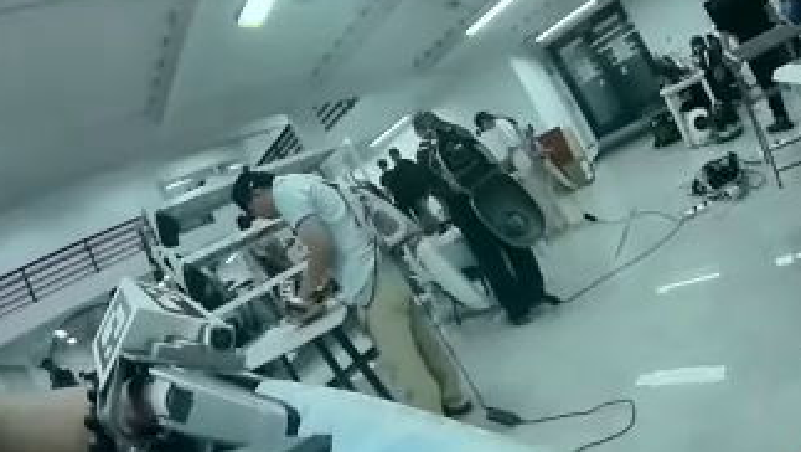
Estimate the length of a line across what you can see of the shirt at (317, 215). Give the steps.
True size: about 52.4 cm
Edges: (287, 175), (370, 284)
Size in the image = sqrt((370 - 287)^2 + (284 - 175)^2) = 137 px
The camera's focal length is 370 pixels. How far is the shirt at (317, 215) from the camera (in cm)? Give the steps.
Depth = focal length * true size / size in the image = 370 * 52.4 / 137 = 141.5 cm
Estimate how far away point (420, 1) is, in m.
3.317
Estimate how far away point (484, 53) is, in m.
4.254
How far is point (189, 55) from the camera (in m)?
2.460
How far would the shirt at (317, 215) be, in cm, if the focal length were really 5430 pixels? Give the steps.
Depth = focal length * true size / size in the image = 5430 * 52.4 / 137 = 2076.9 cm
